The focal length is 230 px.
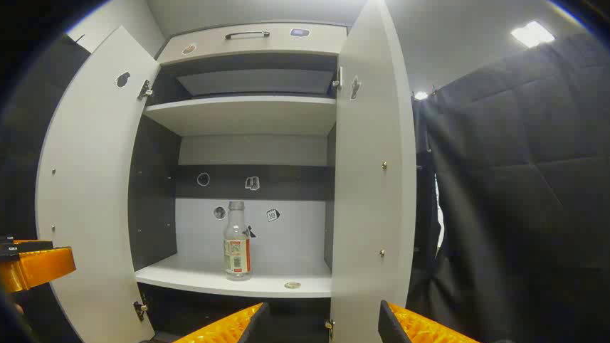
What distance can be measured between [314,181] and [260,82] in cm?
38.7

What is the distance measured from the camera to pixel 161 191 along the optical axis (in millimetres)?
557

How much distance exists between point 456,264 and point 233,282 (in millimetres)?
970

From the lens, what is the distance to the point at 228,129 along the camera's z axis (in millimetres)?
643

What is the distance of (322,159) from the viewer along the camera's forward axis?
710mm

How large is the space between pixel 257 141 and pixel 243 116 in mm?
171

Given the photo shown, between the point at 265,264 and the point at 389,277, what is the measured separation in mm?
487

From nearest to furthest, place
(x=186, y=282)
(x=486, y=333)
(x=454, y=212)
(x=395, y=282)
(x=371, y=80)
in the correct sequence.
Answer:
(x=395, y=282)
(x=371, y=80)
(x=186, y=282)
(x=486, y=333)
(x=454, y=212)

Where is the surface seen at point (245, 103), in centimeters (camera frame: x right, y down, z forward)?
(-12.9, -17.1, 46.4)

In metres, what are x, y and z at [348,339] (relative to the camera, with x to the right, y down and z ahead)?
(0.065, 0.306, 0.266)

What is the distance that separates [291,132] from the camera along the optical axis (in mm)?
686

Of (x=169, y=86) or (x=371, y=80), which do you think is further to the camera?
(x=169, y=86)

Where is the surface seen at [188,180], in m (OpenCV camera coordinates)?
(-0.371, 0.018, 0.659)

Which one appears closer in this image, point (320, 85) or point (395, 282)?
point (395, 282)

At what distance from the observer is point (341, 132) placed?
428 millimetres

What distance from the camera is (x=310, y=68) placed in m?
0.554

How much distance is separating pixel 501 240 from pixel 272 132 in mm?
930

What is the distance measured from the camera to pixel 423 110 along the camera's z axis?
119.9 cm

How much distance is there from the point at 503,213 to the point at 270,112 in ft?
2.871

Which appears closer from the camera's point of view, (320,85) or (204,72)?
(204,72)

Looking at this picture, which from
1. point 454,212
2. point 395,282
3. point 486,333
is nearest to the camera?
point 395,282

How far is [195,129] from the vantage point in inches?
24.23

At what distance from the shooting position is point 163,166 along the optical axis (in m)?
0.570
